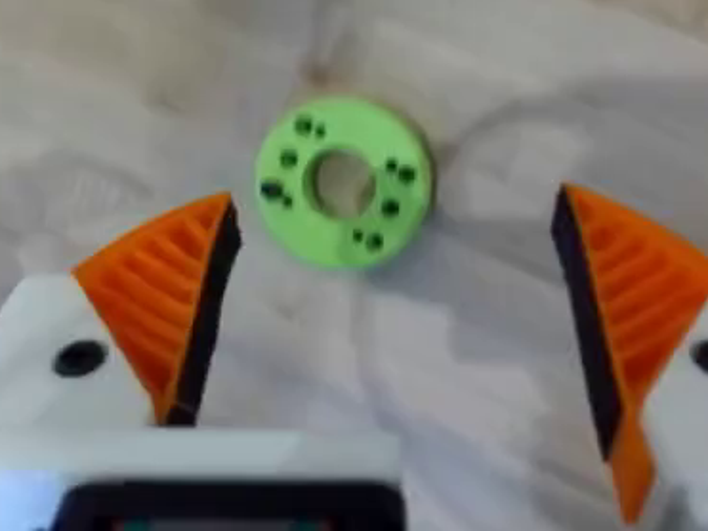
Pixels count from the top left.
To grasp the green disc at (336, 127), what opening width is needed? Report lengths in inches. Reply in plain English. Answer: The real width of the green disc at (336, 127) is roughly 3.5 in.
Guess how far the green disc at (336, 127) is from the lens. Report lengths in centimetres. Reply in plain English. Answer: Seen from the camera, the green disc at (336, 127) lies at a depth of 34.4 cm.
